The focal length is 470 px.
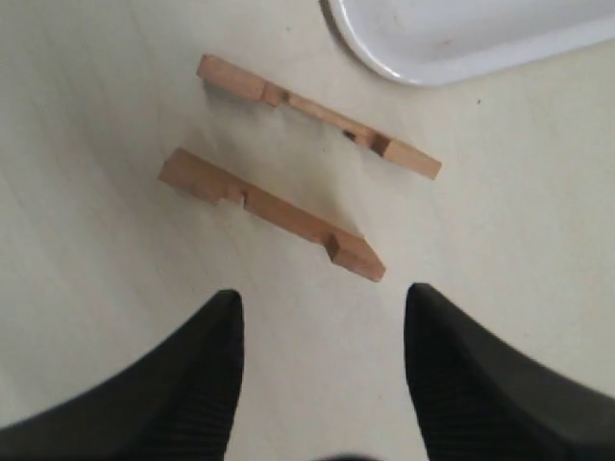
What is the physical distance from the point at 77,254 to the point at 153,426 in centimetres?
11.7

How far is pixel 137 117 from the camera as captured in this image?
0.495ft

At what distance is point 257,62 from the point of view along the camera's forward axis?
0.495ft

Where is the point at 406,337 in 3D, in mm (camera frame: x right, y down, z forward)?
(25, 31, 119)

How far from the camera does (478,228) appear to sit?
179 mm

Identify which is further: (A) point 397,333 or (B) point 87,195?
(A) point 397,333

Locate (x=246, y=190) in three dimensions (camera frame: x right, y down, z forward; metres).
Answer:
(-0.020, -0.007, 0.159)

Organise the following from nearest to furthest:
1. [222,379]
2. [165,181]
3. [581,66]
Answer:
[222,379] < [165,181] < [581,66]

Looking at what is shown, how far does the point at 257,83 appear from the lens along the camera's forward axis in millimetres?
147

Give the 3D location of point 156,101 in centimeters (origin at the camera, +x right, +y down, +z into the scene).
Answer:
(-4.7, -3.5, 15.0)

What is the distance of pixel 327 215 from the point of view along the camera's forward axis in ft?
0.556

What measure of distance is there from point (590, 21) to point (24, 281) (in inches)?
8.09

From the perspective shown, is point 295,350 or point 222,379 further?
point 295,350

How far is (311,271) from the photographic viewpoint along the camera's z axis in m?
0.175

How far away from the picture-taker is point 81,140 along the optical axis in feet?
0.494

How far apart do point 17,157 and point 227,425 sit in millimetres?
107

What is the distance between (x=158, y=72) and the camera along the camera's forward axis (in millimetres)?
148

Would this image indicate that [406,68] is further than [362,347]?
No

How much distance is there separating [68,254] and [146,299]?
30 mm

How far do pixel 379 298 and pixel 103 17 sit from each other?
133 millimetres

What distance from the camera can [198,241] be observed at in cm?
16.5

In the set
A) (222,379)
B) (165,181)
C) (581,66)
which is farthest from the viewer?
(581,66)

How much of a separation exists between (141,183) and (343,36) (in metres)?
0.080
